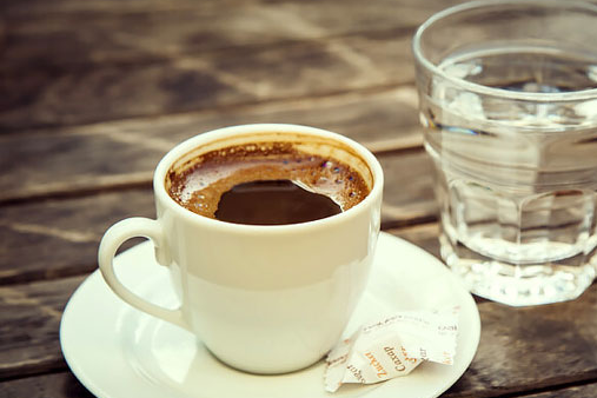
what depth is the glass of water at <531, 139> at
Answer in cm. Round it. 43 centimeters
Is the paper sugar packet at <392, 347> less than 80 centimeters away from where the picture was taken? yes
Which is further into the scene, the white ceramic cup at <259, 263> or the point at <463, 150>? the point at <463, 150>
How far off is the point at <244, 269> from whoever took this picture (cm)? Round it. 38 centimeters
So how far away from us is the point at <6, 234> in this picture (cm)? Round it. 48 centimeters
I need to know if the point at <260, 206> is closer than 24 centimeters to the camera. no
